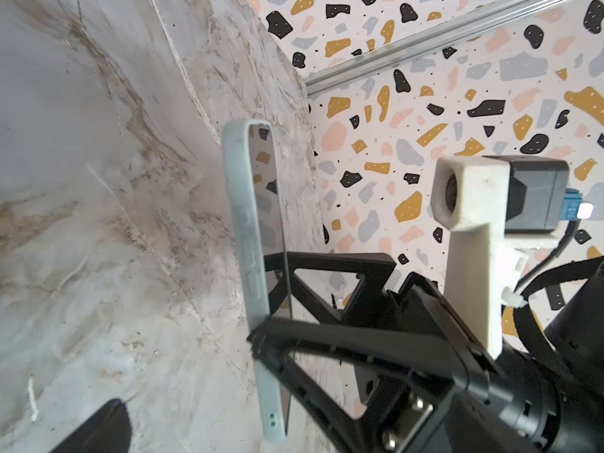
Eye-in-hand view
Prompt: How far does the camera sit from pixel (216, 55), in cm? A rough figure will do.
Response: 35 cm

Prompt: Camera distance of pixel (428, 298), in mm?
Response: 180 mm

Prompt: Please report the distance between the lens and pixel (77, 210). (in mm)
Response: 178 mm

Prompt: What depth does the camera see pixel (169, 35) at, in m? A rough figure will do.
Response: 0.28 m

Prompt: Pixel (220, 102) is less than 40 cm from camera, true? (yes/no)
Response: yes

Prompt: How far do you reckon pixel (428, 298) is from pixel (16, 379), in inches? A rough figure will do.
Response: 8 in

